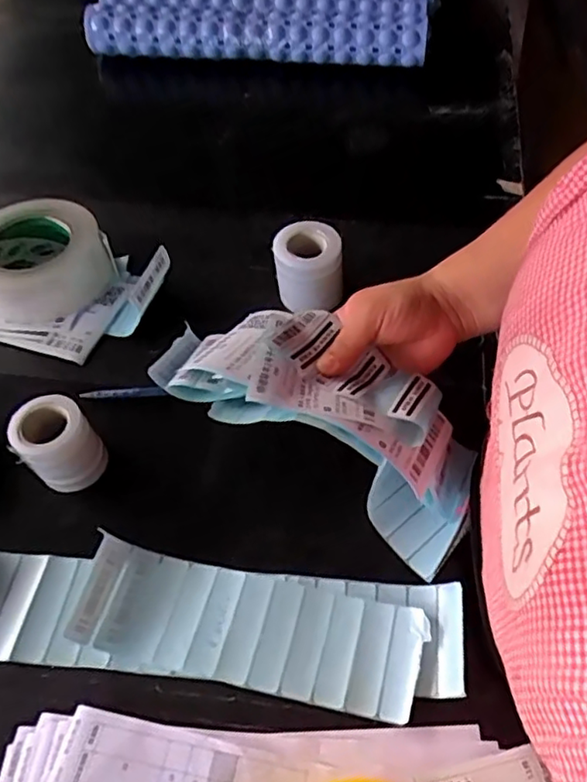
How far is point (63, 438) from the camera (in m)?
0.447
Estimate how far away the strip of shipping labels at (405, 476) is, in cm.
45.9
